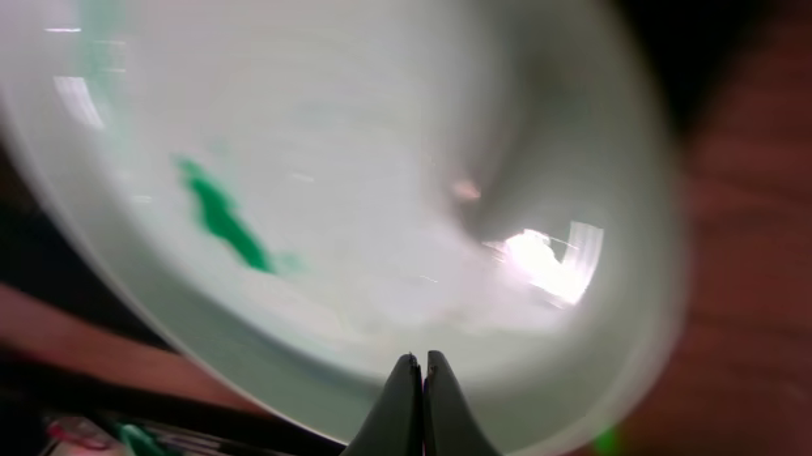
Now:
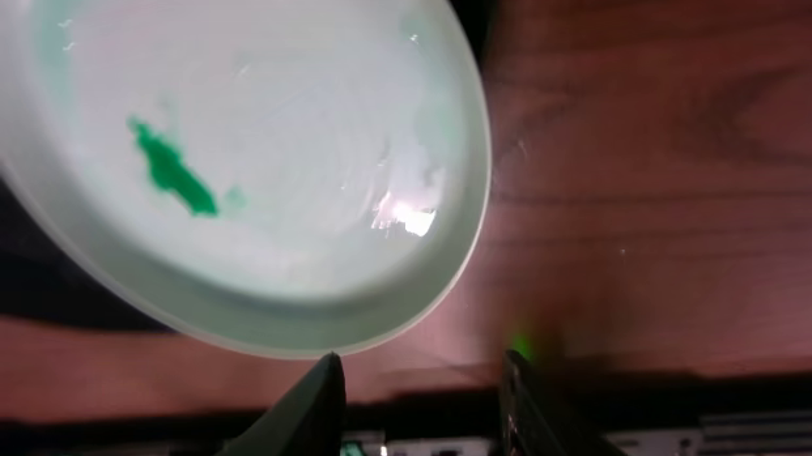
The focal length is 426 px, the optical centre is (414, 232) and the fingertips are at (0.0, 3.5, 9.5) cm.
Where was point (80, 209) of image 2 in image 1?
[124, 231]
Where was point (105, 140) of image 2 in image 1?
[151, 174]
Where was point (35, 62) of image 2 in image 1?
[85, 82]
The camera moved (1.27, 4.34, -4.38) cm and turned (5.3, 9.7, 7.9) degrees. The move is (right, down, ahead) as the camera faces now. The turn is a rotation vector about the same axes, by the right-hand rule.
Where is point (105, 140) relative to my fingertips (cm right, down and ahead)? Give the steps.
Match in image 1: (151, 174)
Lens distortion: small
Without the rotation = (151, 174) rotated by (-5.3, -9.7, -7.9) degrees = (37, 255)
Parallax in y = 255 - 140 = 115 px
Pixels from centre = 255 - 232 = 23 px
Depth = (focal length * move down - pixels from centre * move ahead) / parallax = (426 * 4.34 - 23 * (-4.38)) / 115 = (1848.84 - (-100.74)) / 115 = 1949.58 / 115 = 17.0 cm
Right of the camera: about -12.5 cm
Down from the camera: about -3.7 cm
From the fingertips = (right, down, depth) - fingertips = (-12.5, -3.7, 17.0) - (0.0, 3.5, 9.5) = (-12.5, -7.2, 7.5) cm
Would closing now pinch that exact spot? no
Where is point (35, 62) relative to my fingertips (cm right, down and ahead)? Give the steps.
Match in image 1: (85, 82)
Lens distortion: small
Without the rotation = (85, 82) rotated by (-5.3, -9.7, -7.9) degrees = (-56, 162)
Parallax in y = 162 - 62 = 100 px
Pixels from centre = 162 - 232 = -70 px
Depth = (focal length * move down - pixels from centre * move ahead) / parallax = (426 * 4.34 - (-70) * (-4.38)) / 100 = (1848.84 - 306.6) / 100 = 1542.24 / 100 = 15.4 cm
Right of the camera: about -13.9 cm
Down from the camera: about -6.2 cm
From the fingertips = (right, down, depth) - fingertips = (-13.9, -6.2, 15.4) - (0.0, 3.5, 9.5) = (-13.9, -9.7, 5.9) cm
Would closing now pinch that exact spot? no
